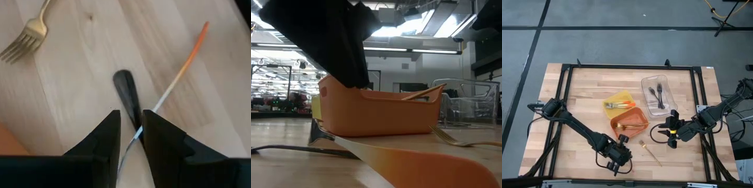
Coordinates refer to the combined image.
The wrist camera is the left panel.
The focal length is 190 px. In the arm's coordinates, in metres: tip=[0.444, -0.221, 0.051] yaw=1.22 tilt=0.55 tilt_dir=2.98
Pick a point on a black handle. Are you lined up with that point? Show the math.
Black handle: at (125, 91)
Where the gripper would land: (132, 118)
Gap right in the picture ≈ -0.005 m
Gap up in the picture ≈ 0.024 m
Picture right, in the arm's axes = (cos(yaw), sin(yaw)) = (cos(1.22), sin(1.22)) = (0.344, 0.939)
Picture up, in the arm's axes = (-sin(yaw), cos(yaw)) = (-0.939, 0.344)
Move = gap right × picture right + gap up × picture up = -0.005 × (0.344, 0.939) + 0.024 × (-0.939, 0.344) = (-0.024, 0.004) m
Goal = tip + move = (0.444, -0.221) + (-0.024, 0.004) = (0.420, -0.217) m
Distance to move = √((-0.024)² + 0.004²) = 0.024 m
Lined up (within 0.02 m)? 0.024 ≥ 0.02, so no
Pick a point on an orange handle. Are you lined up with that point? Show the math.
Orange handle: at (181, 70)
Where the gripper would land: (132, 118)
Gap right in the picture ≈ 0.042 m
Gap up in the picture ≈ 0.041 m
Picture right, in the arm's axes = (cos(yaw), sin(yaw)) = (cos(1.22), sin(1.22)) = (0.344, 0.939)
Picture up, in the arm's axes = (-sin(yaw), cos(yaw)) = (-0.939, 0.344)
Move = gap right × picture right + gap up × picture up = 0.042 × (0.344, 0.939) + 0.041 × (-0.939, 0.344) = (-0.024, 0.054) m
Goal = tip + move = (0.444, -0.221) + (-0.024, 0.054) = (0.420, -0.167) m
Distance to move = √((-0.024)² + 0.054²) = 0.059 m
Lined up (within 0.02 m)? 0.059 ≥ 0.02, so no
